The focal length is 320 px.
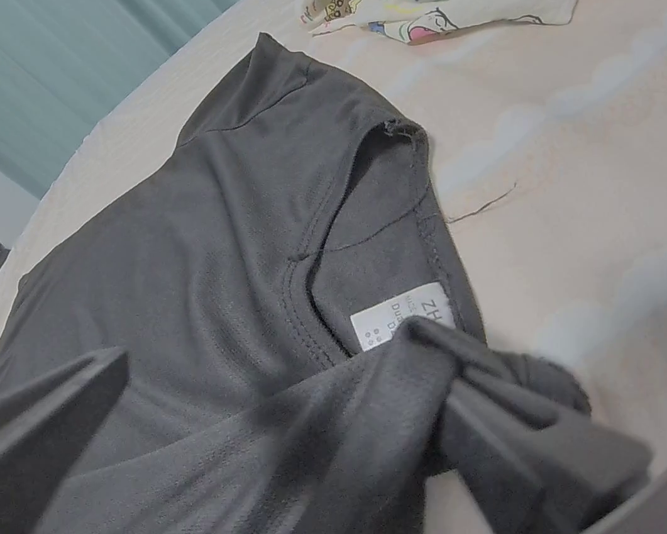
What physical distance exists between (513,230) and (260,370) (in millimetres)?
108

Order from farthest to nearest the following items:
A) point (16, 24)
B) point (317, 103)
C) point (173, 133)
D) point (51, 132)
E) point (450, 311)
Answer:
point (51, 132) → point (16, 24) → point (173, 133) → point (317, 103) → point (450, 311)

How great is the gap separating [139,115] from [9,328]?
529 millimetres

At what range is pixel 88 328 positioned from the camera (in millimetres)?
216

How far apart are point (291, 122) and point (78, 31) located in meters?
1.732

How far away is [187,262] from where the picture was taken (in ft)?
0.628

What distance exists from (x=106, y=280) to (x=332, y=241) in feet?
0.706

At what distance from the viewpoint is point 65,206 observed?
0.534 metres

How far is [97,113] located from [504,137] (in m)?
2.036

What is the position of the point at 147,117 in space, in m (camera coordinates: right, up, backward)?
(-0.364, 0.288, -0.528)

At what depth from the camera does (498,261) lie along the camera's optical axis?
0.369 feet

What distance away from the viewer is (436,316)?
0.359 feet

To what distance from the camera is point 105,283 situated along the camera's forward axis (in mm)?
239

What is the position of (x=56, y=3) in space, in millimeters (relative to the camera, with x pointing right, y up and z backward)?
(-1260, 1199, -827)

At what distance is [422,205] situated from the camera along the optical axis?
13.2 centimetres

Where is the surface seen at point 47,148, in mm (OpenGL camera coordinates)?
(-1837, 691, -1486)

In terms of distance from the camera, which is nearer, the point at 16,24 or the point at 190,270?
the point at 190,270

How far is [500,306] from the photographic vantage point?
10.6cm

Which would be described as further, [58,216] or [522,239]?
[58,216]

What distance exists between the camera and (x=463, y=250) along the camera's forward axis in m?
0.121

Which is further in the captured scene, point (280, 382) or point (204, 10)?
point (204, 10)

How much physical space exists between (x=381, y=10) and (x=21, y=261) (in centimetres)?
83.7

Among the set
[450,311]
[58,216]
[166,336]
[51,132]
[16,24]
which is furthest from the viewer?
[51,132]
